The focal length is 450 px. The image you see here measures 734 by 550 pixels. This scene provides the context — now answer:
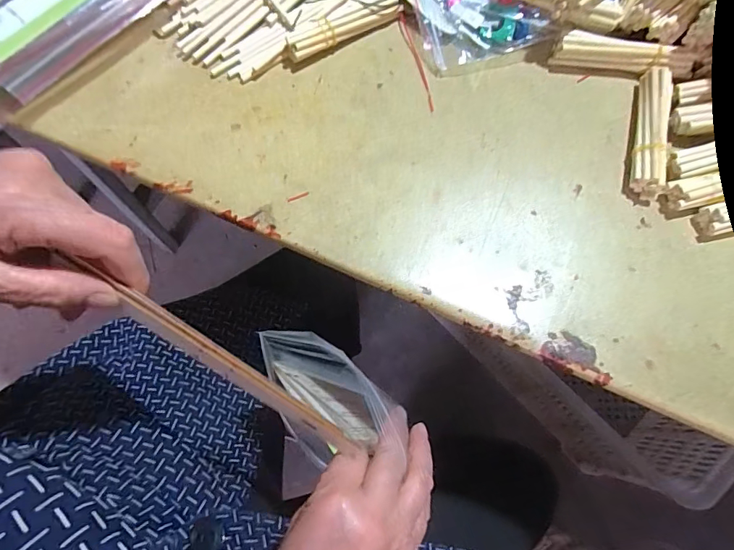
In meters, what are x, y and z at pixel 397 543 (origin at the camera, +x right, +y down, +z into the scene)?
(0.017, 0.149, 0.246)

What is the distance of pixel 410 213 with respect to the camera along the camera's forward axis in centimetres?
30.6

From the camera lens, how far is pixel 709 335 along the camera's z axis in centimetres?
27.3

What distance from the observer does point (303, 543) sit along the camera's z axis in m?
0.236

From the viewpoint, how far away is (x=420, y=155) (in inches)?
12.72

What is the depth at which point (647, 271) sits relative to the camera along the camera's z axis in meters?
0.289

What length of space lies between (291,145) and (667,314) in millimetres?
276

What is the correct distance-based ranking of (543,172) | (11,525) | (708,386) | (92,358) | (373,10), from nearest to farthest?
1. (11,525)
2. (708,386)
3. (543,172)
4. (373,10)
5. (92,358)

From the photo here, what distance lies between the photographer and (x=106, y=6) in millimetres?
331

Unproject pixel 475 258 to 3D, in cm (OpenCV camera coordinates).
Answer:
(7.1, -1.1, 29.3)

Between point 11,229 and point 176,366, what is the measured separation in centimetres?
26.2

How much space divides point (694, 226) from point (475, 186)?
0.148 m

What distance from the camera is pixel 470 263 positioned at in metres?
0.292

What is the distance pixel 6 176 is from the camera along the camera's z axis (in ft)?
0.654

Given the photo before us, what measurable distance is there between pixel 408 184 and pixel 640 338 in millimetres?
177

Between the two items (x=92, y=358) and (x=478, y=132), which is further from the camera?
(x=92, y=358)

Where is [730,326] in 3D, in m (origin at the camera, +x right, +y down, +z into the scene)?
(0.225, 0.032, 0.276)

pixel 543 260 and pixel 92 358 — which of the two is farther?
pixel 92 358

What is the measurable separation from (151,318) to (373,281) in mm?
132

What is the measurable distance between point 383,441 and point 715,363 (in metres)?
0.206

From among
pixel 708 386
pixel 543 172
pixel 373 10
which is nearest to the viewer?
pixel 708 386

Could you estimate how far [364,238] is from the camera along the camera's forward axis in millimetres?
298

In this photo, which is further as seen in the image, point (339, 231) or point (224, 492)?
point (224, 492)
